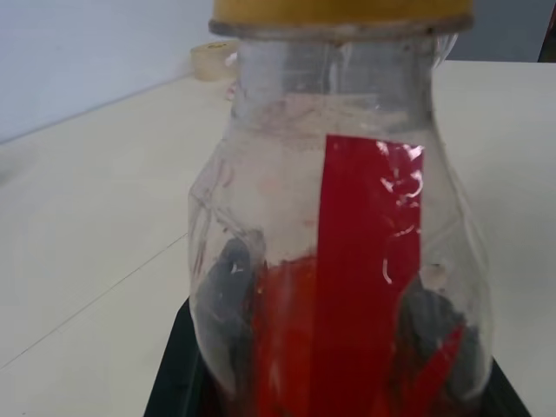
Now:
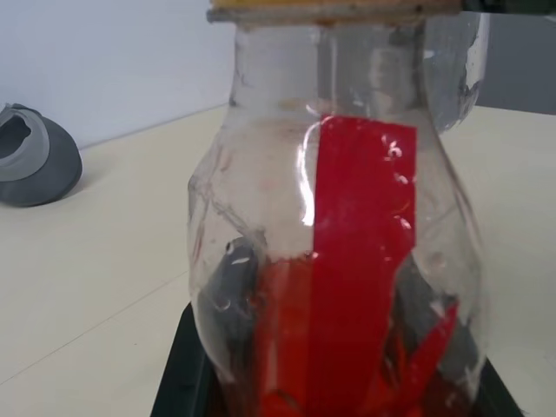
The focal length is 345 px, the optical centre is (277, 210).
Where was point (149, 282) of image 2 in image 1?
[61, 308]
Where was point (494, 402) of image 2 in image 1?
on the gripper
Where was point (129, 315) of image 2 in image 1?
[29, 360]
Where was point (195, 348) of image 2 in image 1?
on the gripper
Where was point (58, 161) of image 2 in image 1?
out of view
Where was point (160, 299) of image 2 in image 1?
[73, 330]
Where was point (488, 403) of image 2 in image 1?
on the gripper
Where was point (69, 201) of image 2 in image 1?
out of view
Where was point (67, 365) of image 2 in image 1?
out of view
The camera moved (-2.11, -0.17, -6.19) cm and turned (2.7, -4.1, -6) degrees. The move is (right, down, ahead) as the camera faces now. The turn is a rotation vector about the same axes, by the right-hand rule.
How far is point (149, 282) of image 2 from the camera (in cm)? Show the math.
In image 1: (61, 308)
Lens distortion: small
Without the rotation = (61, 308) rotated by (-2.7, 4.1, 6) degrees = (82, 300)
Disparity in x = 82 − 149 = -67 px
Pixels from centre = 82 − 277 = -195 px
Depth = (focal length × move right − pixels from centre × move ahead) / disparity = (345 × (-2.11) − (-195) × (-6.19)) / (-67) = (-727.95 − 1207.05) / (-67) = -1935 / (-67) = 28.9 cm
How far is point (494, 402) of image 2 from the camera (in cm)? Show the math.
In image 1: it moves with the camera, so can't triangulate
Estimated depth ≈ 5.8 cm
